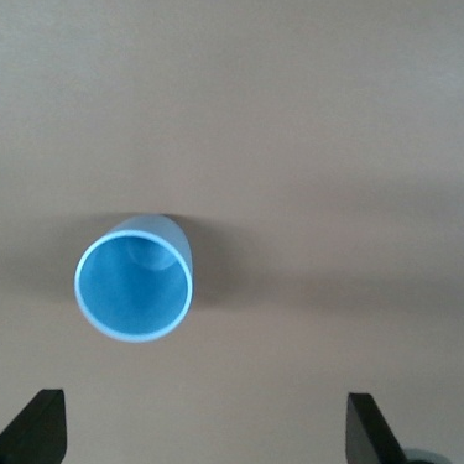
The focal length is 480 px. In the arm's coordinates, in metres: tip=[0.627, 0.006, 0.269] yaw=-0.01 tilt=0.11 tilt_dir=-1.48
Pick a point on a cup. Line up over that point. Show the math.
Cup: pixel (133, 276)
Where the gripper would land: (223, 230)
Gap right in the picture ≈ -0.077 m
Gap up in the picture ≈ -0.035 m
Picture right, in the arm's axes = (cos(yaw), sin(yaw)) = (cos(-0.01), sin(-0.01)) = (1.000, -0.010)
Picture up, in the arm's axes = (-sin(yaw), cos(yaw)) = (0.010, 1.000)
Move = gap right · picture right + gap up · picture up = -0.077 · (1.000, -0.010) + (-0.035) · (0.010, 1.000) = (-0.077, -0.034) m
Goal = tip + move = (0.627, 0.006) + (-0.077, -0.034) = (0.550, -0.028) m
Length of the move = √((-0.077)² + (-0.034)²) = 0.084 m
Lined up before moving (within 0.02 m)? 0.084 ≥ 0.02, so no
